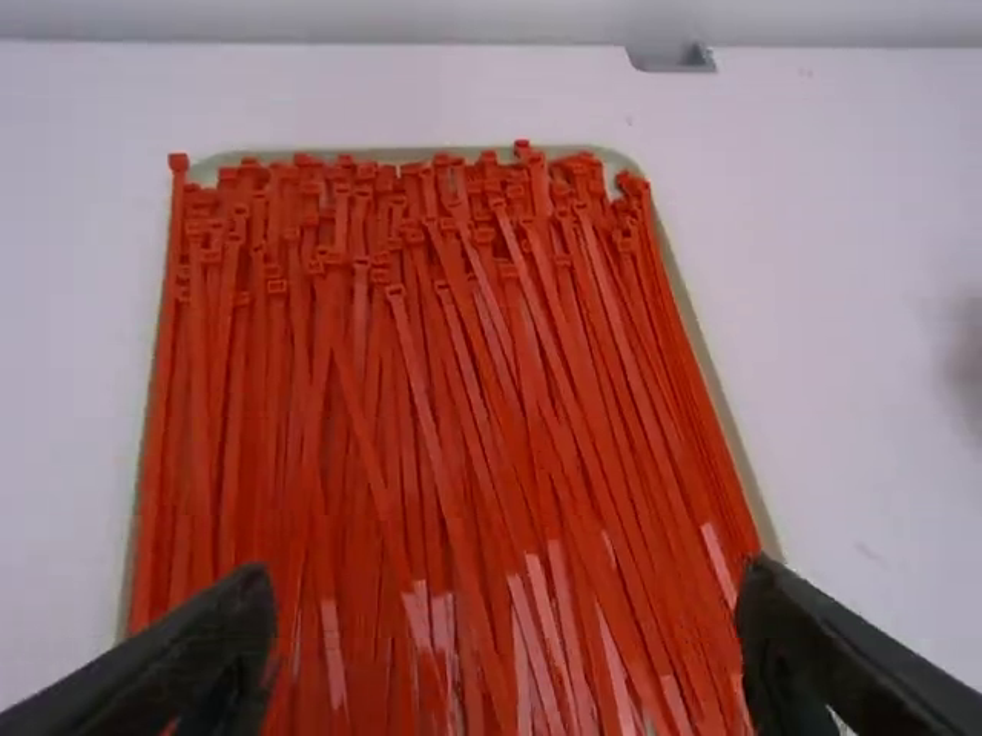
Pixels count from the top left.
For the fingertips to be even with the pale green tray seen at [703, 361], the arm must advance 8.1 in.
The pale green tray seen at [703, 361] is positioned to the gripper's right.
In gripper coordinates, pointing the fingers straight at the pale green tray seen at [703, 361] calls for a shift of 4.0 in right and 2.2 in down.
